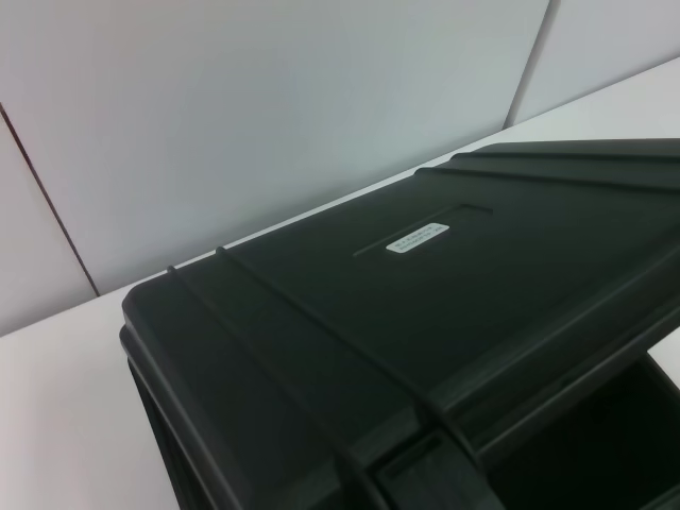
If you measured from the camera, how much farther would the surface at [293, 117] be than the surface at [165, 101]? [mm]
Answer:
~67 mm
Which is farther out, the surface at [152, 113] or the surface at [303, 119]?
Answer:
the surface at [303, 119]
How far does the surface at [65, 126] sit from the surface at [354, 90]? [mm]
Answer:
~205 mm
